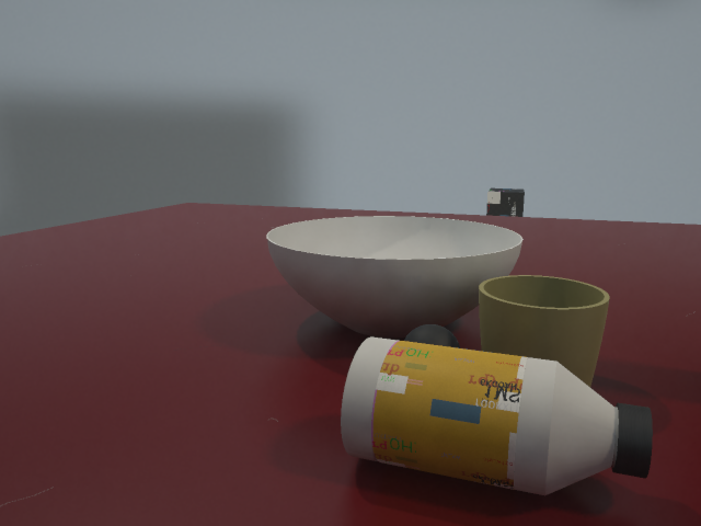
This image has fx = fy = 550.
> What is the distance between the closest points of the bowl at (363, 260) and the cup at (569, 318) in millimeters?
12
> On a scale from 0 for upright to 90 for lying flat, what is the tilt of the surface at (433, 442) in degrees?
2
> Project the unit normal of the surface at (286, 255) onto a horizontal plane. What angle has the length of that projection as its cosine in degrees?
8
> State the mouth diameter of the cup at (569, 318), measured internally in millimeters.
75
